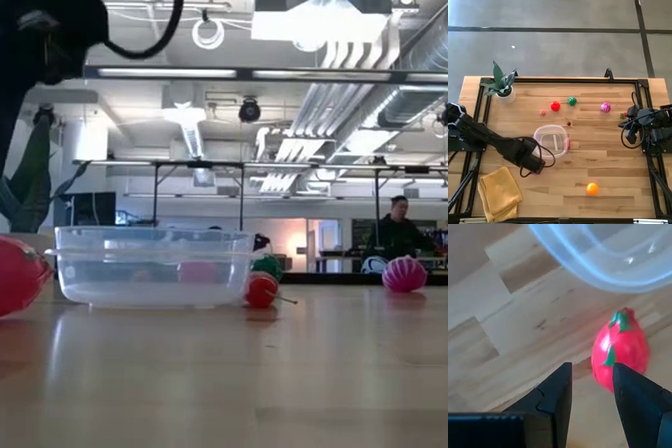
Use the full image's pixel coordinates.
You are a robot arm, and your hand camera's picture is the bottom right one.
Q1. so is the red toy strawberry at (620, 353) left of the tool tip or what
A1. no

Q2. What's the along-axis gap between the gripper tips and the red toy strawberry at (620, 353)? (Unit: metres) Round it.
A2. 0.04 m

